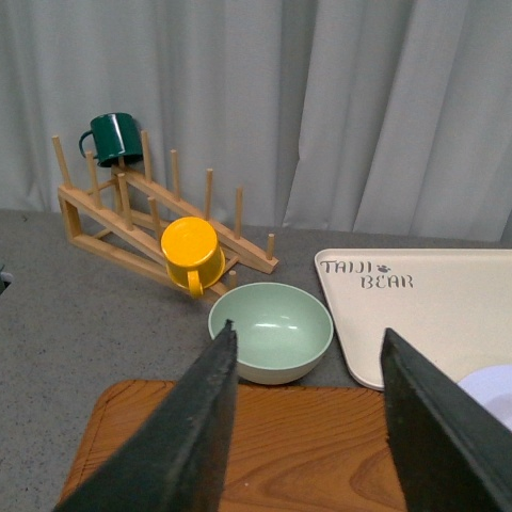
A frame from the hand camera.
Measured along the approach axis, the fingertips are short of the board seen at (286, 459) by 6.3 inches.
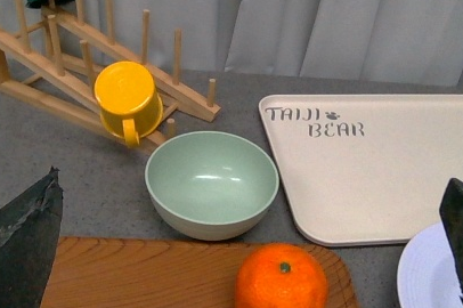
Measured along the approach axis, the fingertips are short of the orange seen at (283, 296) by 5.4 inches.
